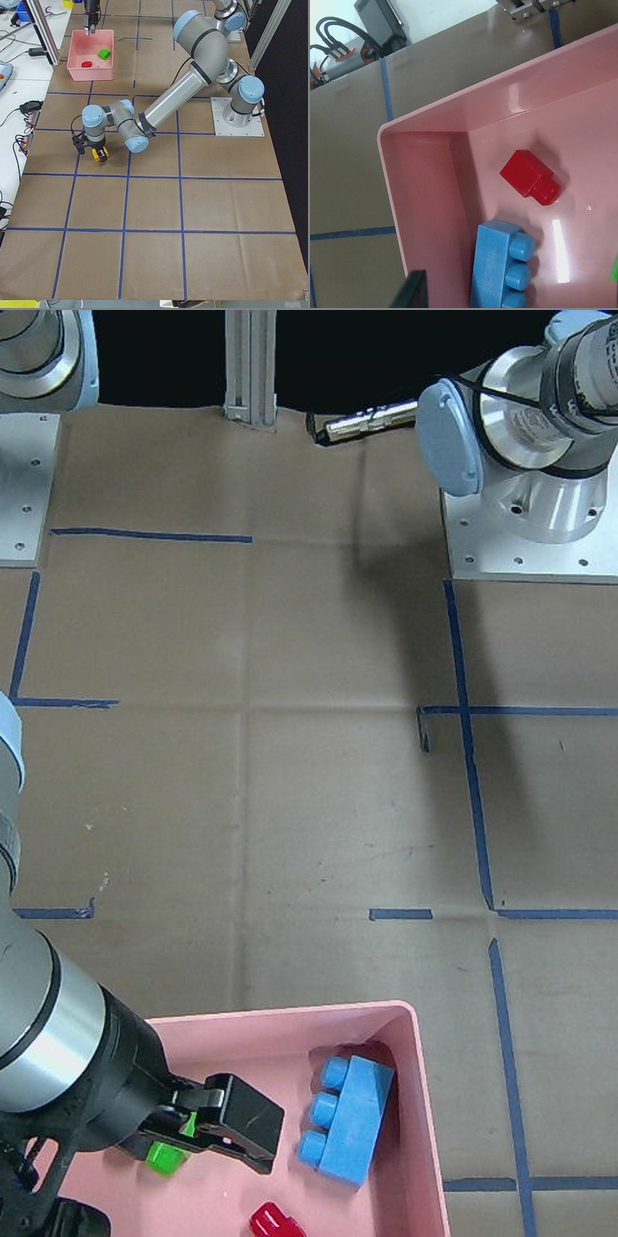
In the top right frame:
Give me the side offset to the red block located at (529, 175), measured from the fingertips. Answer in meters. 0.019 m to the right
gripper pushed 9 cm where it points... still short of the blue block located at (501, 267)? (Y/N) Y
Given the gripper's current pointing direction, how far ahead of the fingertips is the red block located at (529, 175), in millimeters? 148 mm
